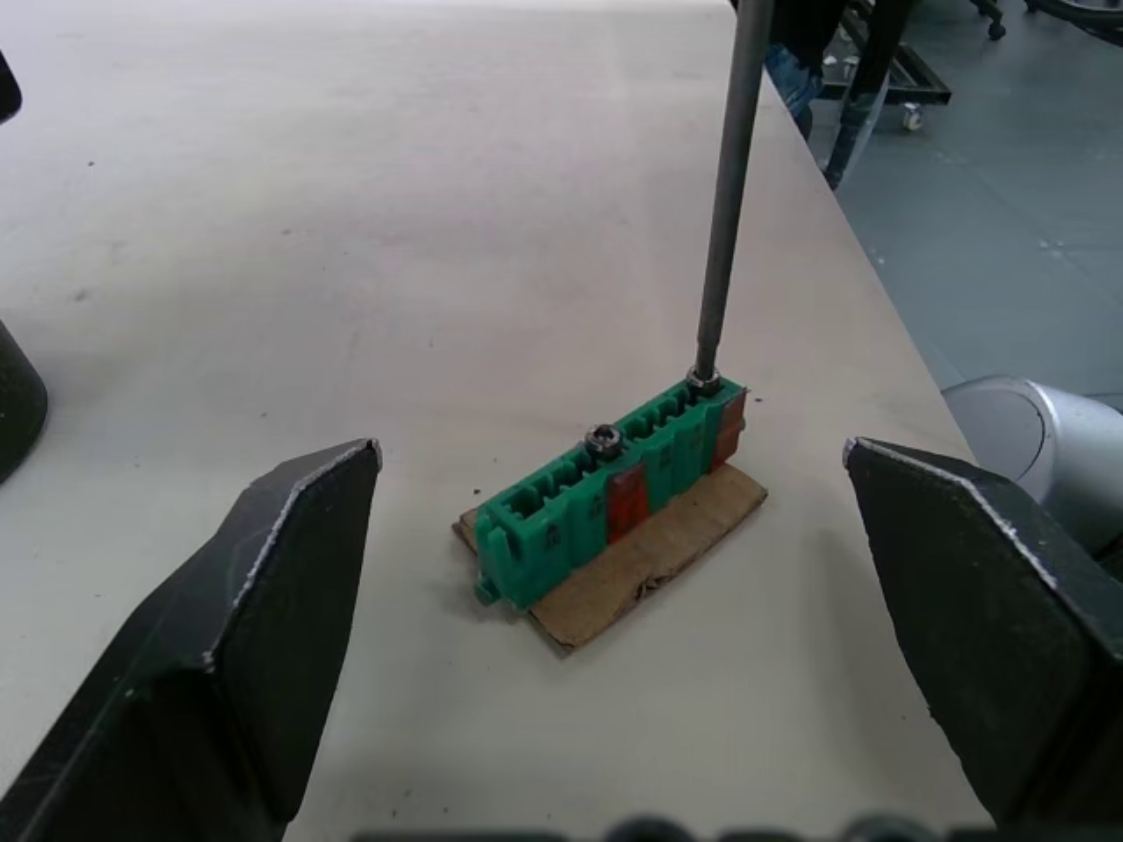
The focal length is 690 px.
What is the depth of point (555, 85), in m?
0.23
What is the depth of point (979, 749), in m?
0.07
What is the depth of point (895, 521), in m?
0.08
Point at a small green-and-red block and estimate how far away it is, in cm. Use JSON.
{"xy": [544, 527], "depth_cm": 8.8}
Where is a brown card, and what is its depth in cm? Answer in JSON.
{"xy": [672, 539], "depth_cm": 10.2}
